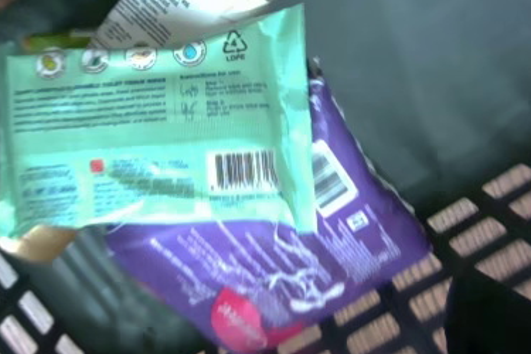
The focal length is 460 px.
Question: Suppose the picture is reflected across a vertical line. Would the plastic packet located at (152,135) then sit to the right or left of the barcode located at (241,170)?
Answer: Right.

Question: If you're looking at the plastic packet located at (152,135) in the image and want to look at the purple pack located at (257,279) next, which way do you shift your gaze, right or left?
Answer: Right.

